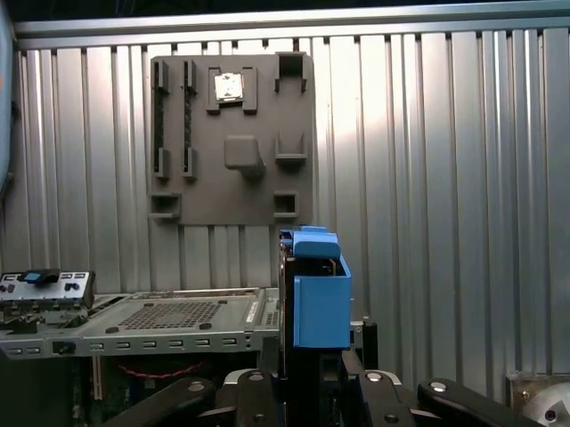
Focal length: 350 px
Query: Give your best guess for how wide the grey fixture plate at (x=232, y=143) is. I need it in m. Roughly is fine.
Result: Approximately 0.20 m.
